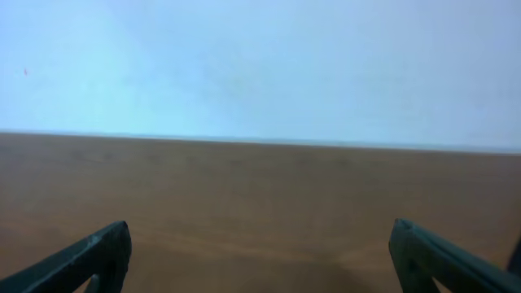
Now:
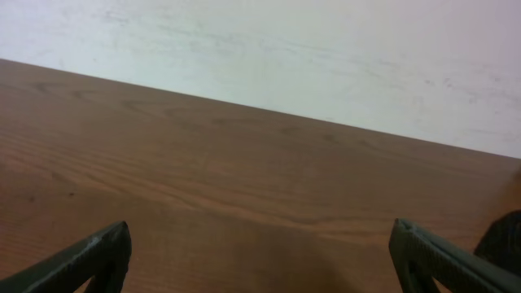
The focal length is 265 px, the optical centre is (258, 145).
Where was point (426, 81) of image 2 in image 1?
[431, 94]
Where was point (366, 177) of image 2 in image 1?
[385, 199]
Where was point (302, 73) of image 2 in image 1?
[308, 105]
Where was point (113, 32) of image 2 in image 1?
[133, 94]
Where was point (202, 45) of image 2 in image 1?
[212, 93]
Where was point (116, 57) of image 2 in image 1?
[137, 114]
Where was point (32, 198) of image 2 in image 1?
hidden
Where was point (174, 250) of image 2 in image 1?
out of view
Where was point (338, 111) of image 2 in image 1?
[349, 134]
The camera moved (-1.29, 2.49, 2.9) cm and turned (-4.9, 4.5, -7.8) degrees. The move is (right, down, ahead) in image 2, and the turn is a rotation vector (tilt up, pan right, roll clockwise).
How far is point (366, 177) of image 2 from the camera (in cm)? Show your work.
Same point in image 1: (385, 199)
Lens distortion: small
With the camera's turn undone = (385, 199) rotated by (4.9, -4.5, 7.8) degrees = (352, 189)
Disparity in x = 352 - 366 = -14 px
Pixels from centre = 352 - 258 = 94 px
Depth = (focal length * move right - pixels from centre * move ahead) / disparity = (265 * (-1.29) - 94 * 2.9) / (-14) = (-341.85 - 272.6) / (-14) = -614.45 / (-14) = 43.9 cm
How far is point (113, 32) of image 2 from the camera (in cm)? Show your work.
Same point in image 1: (133, 94)
Lens distortion: small
With the camera's turn undone = (133, 94) rotated by (4.9, -4.5, 7.8) degrees = (114, 48)
Disparity in y = 48 - 32 = 16 px
Pixels from centre = 48 - 145 = -97 px
Depth = (focal length * move down - pixels from centre * move ahead) / disparity = (265 * 2.49 - (-97) * 2.9) / 16 = (659.85 - (-281.3)) / 16 = 941.15 / 16 = 58.8 cm
